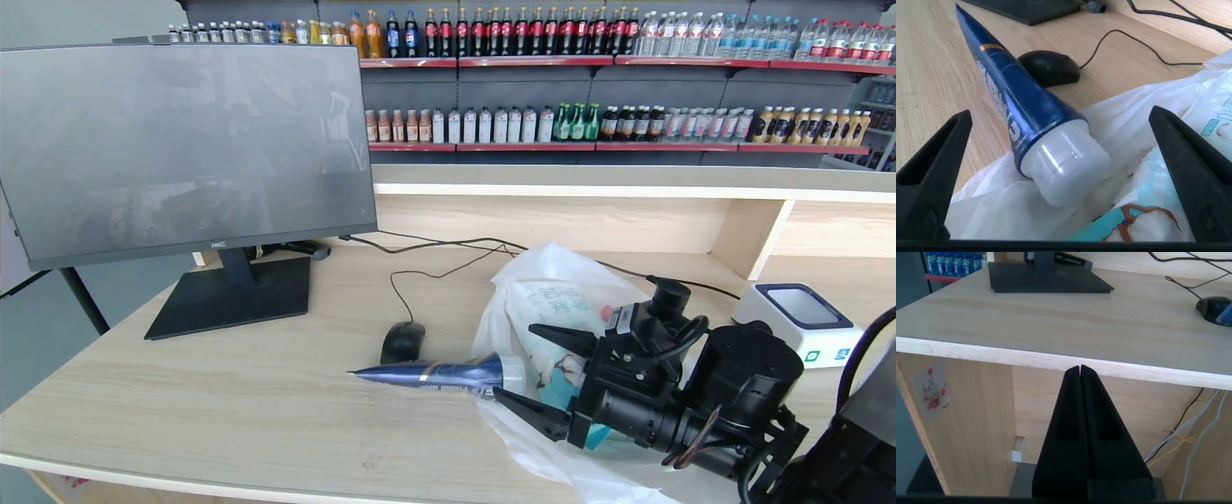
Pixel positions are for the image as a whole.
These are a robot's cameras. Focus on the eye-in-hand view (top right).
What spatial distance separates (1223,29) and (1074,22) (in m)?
0.24

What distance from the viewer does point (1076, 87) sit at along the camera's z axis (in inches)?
11.27

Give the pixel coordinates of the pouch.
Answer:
(1010,105)

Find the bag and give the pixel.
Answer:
(1129, 105)

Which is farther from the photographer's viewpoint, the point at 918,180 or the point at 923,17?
the point at 923,17

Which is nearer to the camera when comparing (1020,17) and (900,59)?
(900,59)

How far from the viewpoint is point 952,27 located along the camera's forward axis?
0.37m

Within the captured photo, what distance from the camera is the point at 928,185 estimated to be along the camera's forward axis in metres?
0.07

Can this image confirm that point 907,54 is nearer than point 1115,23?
Yes

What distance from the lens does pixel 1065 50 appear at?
1.153ft

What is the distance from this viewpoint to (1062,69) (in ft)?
0.92

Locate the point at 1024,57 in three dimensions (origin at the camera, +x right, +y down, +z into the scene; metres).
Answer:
(-0.048, -0.082, 0.272)

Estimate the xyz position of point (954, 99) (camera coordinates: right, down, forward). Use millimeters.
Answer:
(-121, -29, 243)

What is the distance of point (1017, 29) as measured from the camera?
1.293 ft

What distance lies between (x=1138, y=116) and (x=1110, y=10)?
40.1cm

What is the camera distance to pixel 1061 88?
0.28 metres

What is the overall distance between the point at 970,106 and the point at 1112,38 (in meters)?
0.28

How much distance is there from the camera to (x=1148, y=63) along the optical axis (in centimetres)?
34.5

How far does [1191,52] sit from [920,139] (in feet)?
1.32
